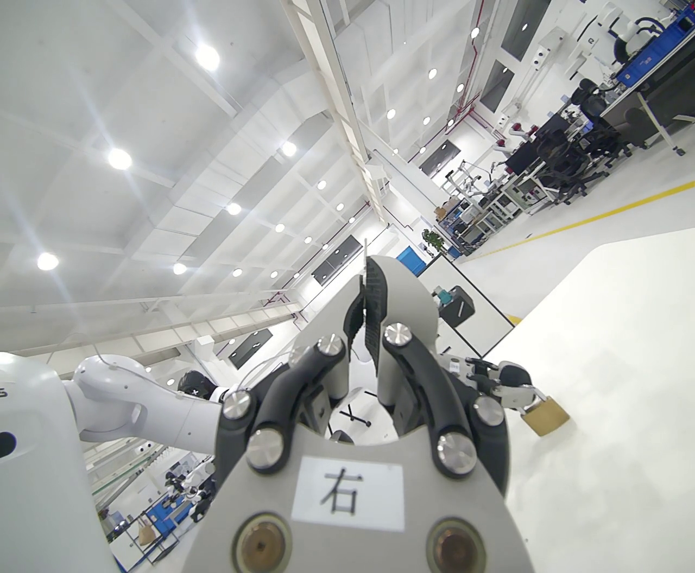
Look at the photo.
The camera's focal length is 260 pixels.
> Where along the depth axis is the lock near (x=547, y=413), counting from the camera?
approx. 300 mm
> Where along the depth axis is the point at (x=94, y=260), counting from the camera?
approx. 2957 mm
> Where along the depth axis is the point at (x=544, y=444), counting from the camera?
approx. 295 mm
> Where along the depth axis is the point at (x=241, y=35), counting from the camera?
approx. 2288 mm
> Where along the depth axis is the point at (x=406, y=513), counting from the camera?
approx. 52 mm
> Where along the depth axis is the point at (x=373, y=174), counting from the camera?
approx. 5174 mm
